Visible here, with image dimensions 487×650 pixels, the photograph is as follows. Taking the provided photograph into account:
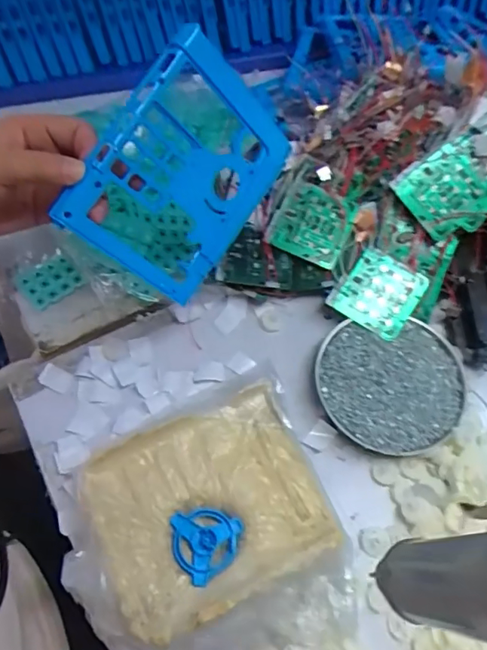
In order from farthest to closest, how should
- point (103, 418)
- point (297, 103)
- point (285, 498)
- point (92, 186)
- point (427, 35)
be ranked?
point (297, 103)
point (427, 35)
point (103, 418)
point (285, 498)
point (92, 186)

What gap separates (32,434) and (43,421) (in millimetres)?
15

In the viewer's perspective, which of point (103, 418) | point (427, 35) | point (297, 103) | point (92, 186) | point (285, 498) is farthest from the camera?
point (297, 103)

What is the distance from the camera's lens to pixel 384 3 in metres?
0.615

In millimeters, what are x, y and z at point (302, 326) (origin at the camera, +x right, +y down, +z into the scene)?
(60, 2, 517)

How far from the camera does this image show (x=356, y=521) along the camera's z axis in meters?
0.440

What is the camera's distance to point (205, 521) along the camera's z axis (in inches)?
16.36

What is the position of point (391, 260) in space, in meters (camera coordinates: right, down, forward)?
(0.144, -0.063, 0.500)

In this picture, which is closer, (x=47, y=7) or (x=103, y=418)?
(x=103, y=418)

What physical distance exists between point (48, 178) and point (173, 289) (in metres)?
0.123

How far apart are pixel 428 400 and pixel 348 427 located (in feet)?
0.249

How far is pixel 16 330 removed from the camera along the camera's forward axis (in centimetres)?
86.4

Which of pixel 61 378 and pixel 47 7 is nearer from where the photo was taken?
pixel 61 378

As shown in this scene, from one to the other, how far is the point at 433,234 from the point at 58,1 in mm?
467

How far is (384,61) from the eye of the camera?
1.811 feet

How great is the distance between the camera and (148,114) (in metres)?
0.345

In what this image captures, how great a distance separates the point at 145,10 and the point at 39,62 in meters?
0.141

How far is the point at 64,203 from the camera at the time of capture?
34.2 centimetres

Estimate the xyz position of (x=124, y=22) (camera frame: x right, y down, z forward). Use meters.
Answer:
(-0.137, -0.349, 0.592)

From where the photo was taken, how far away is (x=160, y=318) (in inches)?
20.43

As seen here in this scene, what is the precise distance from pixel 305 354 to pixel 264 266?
9.5cm

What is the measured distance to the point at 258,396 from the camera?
45.1cm

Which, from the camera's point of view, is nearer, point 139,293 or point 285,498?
point 285,498
